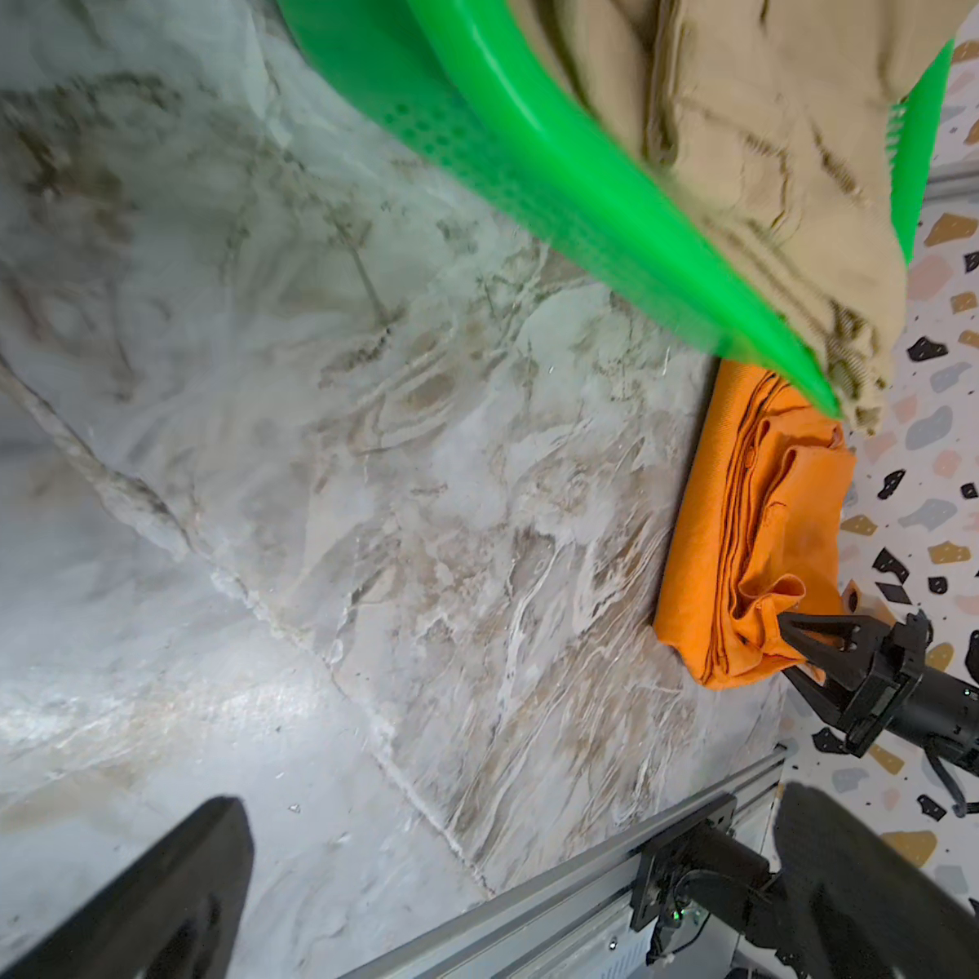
> Figure out the distance from the fingertips to the basket at pixel x=553, y=181. Roughly is fine.
11 cm
> Please tell me the depth of the cloth at pixel x=755, y=545 as seen from the camera. Roughly is fine.
41 cm
> Is the tool tip left of the cloth at pixel x=755, y=545? Reply YES or NO.
YES
